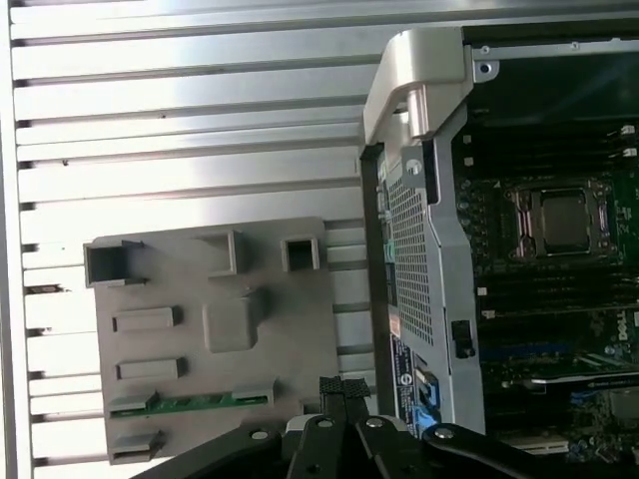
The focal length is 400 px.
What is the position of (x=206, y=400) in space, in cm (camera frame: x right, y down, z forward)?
(-9.9, 13.8, 34.9)

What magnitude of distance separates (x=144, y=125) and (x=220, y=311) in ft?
0.791

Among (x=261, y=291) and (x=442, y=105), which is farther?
(x=261, y=291)

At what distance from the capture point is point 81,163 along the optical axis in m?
0.377

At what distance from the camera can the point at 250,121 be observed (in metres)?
0.379

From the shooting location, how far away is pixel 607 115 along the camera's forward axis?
35.6cm

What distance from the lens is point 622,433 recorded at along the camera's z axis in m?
0.357

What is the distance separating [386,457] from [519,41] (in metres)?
0.221

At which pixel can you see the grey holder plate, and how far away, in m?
[291,329], 0.365 m

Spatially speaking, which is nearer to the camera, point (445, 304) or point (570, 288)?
point (445, 304)

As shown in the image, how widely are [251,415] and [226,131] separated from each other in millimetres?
267

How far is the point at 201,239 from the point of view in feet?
1.191

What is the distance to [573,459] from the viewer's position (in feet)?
1.138

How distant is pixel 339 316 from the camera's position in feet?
1.222

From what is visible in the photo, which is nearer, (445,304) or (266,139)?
(445,304)

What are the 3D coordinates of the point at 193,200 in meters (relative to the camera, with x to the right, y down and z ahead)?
(-0.118, -0.043, 0.374)

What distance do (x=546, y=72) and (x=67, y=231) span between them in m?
0.410

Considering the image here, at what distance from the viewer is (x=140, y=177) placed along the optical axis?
0.374 m
